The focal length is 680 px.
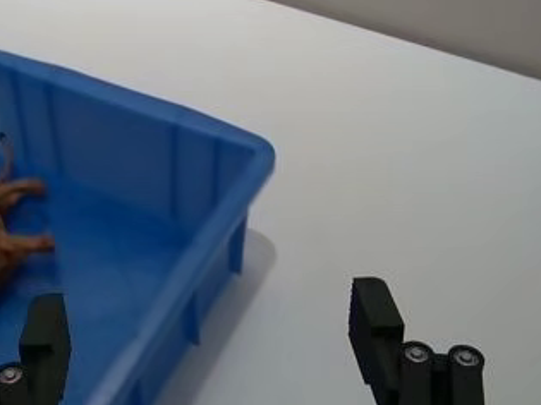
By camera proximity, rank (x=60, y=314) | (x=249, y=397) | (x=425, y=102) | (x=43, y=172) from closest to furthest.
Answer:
(x=60, y=314)
(x=249, y=397)
(x=43, y=172)
(x=425, y=102)

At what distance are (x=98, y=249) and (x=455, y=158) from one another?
225 millimetres

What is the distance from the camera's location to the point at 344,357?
31.9cm

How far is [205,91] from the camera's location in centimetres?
45.4

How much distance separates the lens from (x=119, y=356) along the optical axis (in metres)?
0.228

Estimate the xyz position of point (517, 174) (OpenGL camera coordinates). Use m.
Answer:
(0.148, 0.018, -0.426)

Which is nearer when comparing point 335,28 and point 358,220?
point 358,220

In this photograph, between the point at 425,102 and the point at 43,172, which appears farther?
the point at 425,102

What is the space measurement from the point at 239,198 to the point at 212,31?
0.262 m

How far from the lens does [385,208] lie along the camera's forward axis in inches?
15.39

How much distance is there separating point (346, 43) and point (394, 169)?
14.2 cm

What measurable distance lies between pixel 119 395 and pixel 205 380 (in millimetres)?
86

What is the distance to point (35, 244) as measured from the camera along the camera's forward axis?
0.304m

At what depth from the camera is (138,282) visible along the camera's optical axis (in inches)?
12.99

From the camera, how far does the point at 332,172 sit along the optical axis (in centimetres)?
40.9

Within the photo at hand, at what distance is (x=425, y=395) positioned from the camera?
14.9 cm

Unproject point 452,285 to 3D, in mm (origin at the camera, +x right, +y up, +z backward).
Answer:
(90, -41, -357)

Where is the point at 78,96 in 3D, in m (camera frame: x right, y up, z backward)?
(-0.096, 0.053, -0.327)

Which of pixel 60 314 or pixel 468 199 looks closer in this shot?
pixel 60 314

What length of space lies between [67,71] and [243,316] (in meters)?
0.150

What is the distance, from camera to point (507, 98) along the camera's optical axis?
0.484m

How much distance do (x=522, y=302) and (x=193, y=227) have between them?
0.168 m

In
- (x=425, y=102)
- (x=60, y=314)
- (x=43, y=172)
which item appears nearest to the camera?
(x=60, y=314)
